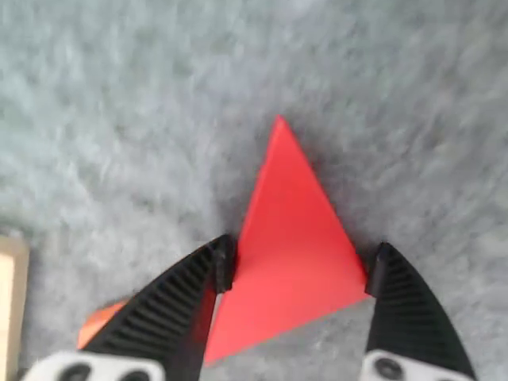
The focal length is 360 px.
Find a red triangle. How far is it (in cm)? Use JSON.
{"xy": [300, 273], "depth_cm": 11.9}
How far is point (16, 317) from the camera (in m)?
0.138
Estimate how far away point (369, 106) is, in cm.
9.7
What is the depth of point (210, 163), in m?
0.109
